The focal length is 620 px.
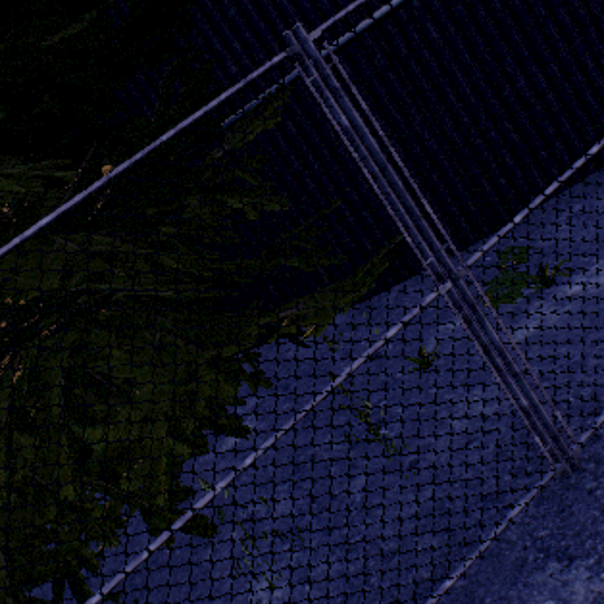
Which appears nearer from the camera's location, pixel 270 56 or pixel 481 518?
pixel 481 518

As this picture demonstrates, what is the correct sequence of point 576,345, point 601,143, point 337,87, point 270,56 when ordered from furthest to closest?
1. point 270,56
2. point 576,345
3. point 601,143
4. point 337,87

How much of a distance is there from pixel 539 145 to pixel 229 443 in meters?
5.03

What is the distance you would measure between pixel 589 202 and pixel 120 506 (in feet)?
19.2

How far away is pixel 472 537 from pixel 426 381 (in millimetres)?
1949

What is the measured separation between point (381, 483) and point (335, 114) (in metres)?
3.01

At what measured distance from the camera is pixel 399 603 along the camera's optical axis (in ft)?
12.0

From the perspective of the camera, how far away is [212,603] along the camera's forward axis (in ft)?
16.2

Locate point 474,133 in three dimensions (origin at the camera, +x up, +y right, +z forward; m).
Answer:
(2.01, 1.97, 7.53)

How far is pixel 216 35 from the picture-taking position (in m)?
7.15

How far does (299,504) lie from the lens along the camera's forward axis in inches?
213

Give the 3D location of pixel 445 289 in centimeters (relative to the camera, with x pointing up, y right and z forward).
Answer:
(9, 79, 369)

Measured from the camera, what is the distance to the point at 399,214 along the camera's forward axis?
3.56 m

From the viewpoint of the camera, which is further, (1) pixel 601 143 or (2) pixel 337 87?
(1) pixel 601 143

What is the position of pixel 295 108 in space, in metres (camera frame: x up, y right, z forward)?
(2.38, -0.12, 7.45)

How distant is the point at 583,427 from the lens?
444 centimetres

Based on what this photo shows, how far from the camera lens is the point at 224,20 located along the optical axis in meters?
7.07

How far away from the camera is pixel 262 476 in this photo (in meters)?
6.14

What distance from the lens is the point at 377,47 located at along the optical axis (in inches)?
281

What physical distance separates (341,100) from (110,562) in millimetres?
5302

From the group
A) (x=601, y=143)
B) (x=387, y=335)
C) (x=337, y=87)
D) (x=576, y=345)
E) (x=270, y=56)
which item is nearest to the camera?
(x=337, y=87)

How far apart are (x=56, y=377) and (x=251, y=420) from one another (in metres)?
2.88

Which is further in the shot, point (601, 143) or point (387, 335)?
point (601, 143)
